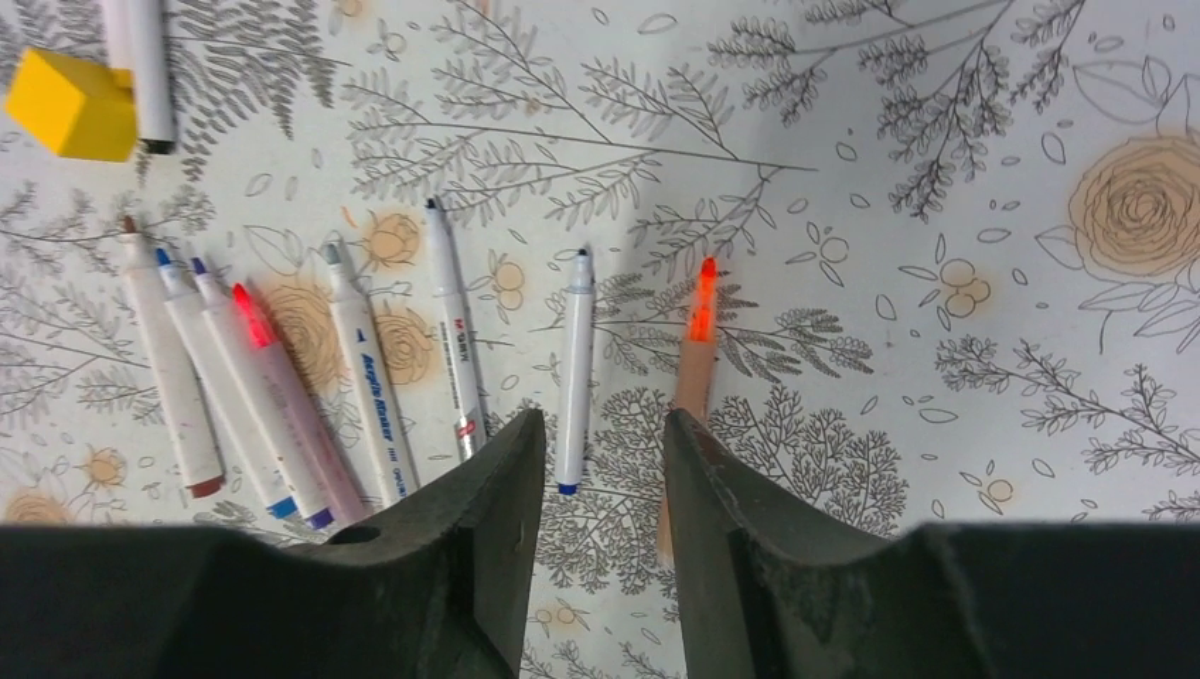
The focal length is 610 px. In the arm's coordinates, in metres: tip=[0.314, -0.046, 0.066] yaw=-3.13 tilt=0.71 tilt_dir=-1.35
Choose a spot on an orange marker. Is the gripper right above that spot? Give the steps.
Orange marker: pixel (698, 347)
Where the gripper would land: (637, 367)
Error right in the picture: about 0.021 m
Error up in the picture: about 0.009 m
Picture right, in the arm's axes = (cos(yaw), sin(yaw)) = (cos(-3.13), sin(-3.13)) = (-1.000, -0.012)
Picture up, in the arm's axes = (-sin(yaw), cos(yaw)) = (0.012, -1.000)
Move = error right * picture right + error up * picture up = 0.021 * (-1.000, -0.012) + 0.009 * (0.012, -1.000) = (-0.021, -0.009) m
Goal = tip + move = (0.314, -0.046) + (-0.021, -0.009) = (0.293, -0.055) m
Length of the move = sqrt((-0.021)^2 + (-0.009)^2) = 0.023 m
Lined up (within 0.02 m)? 0.023 >= 0.02, so no
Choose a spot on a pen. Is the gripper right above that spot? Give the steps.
Pen: pixel (580, 293)
Where the gripper would land: (637, 367)
Error right in the picture: about -0.018 m
Error up in the picture: about 0.026 m
Picture right, in the arm's axes = (cos(yaw), sin(yaw)) = (cos(-3.13), sin(-3.13)) = (-1.000, -0.012)
Picture up, in the arm's axes = (-sin(yaw), cos(yaw)) = (0.012, -1.000)
Move = error right * picture right + error up * picture up = -0.018 * (-1.000, -0.012) + 0.026 * (0.012, -1.000) = (0.018, -0.026) m
Goal = tip + move = (0.314, -0.046) + (0.018, -0.026) = (0.332, -0.072) m
Length of the move = sqrt(0.018^2 + (-0.026)^2) = 0.032 m
Lined up (within 0.02 m)? 0.032 >= 0.02, so no
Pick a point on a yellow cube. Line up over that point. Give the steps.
Yellow cube: pixel (68, 105)
Where the gripper would land: (637, 367)
Error right in the picture: about -0.186 m
Error up in the picture: about 0.089 m
Picture right, in the arm's axes = (cos(yaw), sin(yaw)) = (cos(-3.13), sin(-3.13)) = (-1.000, -0.012)
Picture up, in the arm's axes = (-sin(yaw), cos(yaw)) = (0.012, -1.000)
Move = error right * picture right + error up * picture up = -0.186 * (-1.000, -0.012) + 0.089 * (0.012, -1.000) = (0.187, -0.087) m
Goal = tip + move = (0.314, -0.046) + (0.187, -0.087) = (0.501, -0.133) m
Length of the move = sqrt(0.187^2 + (-0.087)^2) = 0.206 m
Lined up to begin with (within 0.02 m)? 0.206 >= 0.02, so no
